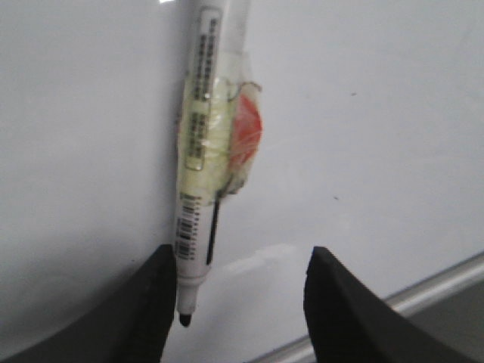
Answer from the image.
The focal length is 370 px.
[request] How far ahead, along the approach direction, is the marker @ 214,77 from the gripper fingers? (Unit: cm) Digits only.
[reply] 0.9
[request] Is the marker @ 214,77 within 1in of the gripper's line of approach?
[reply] no
